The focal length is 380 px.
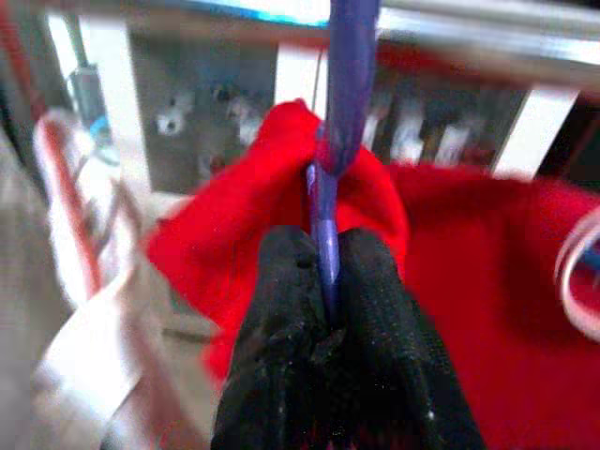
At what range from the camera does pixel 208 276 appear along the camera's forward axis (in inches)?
5.32

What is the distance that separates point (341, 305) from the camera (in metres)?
0.072

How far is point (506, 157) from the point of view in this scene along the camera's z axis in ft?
2.126

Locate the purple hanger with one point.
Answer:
(339, 85)

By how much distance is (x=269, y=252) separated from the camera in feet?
0.261

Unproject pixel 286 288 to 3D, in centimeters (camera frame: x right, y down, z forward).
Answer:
(-0.3, 1.2, 6.8)

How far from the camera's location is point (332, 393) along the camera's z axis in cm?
6.3

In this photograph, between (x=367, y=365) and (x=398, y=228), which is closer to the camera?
(x=367, y=365)

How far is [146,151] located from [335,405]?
783 millimetres

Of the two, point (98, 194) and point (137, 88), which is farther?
point (137, 88)

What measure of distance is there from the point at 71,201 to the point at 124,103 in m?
0.583

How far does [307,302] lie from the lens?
0.066 meters

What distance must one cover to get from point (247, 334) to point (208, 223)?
0.068 meters

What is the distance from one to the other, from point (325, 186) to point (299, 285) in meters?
0.022

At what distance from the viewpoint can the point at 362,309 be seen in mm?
66

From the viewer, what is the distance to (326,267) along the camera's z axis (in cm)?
7.7

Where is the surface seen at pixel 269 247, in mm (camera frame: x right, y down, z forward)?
(-7, 6, 81)
